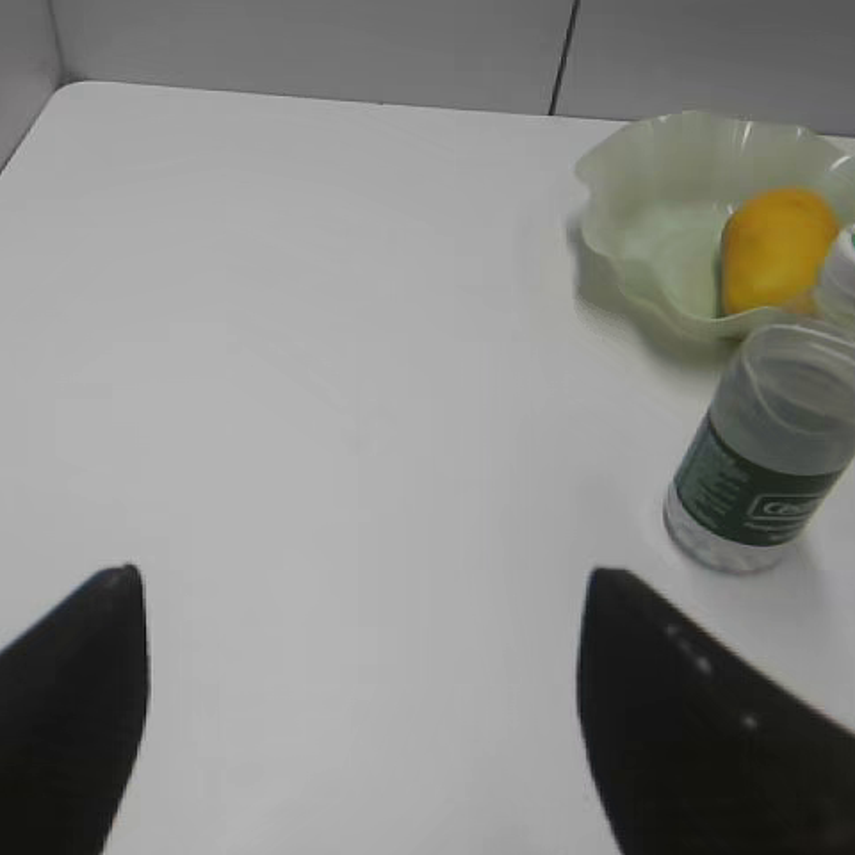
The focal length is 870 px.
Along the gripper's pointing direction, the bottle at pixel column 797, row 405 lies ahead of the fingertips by 8.4 inches.
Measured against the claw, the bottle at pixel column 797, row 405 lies right.
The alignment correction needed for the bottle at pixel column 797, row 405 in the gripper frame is 6.7 inches right and 1.9 inches down.
